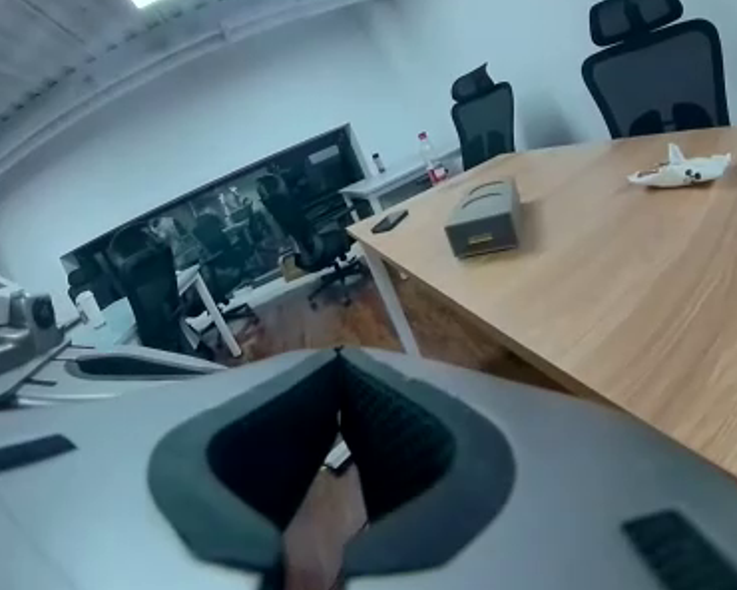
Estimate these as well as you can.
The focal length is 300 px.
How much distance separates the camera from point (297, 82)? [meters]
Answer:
2.42
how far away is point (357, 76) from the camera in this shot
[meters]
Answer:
2.53
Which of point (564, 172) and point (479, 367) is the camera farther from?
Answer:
point (479, 367)
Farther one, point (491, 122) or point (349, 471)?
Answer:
point (491, 122)
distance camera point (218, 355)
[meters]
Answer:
2.33
